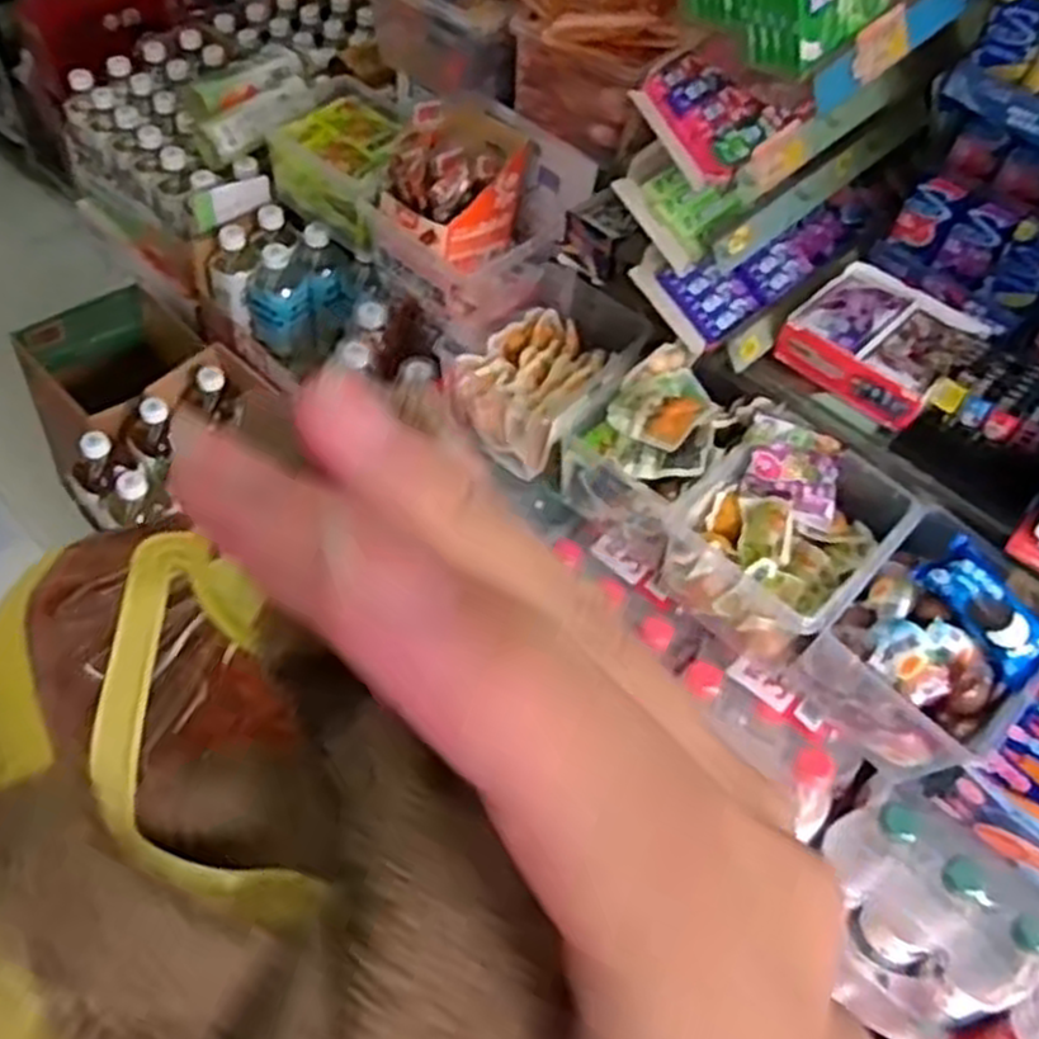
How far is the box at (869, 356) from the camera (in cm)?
95.6
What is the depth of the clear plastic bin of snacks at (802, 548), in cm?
90.4
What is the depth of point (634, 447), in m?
0.91
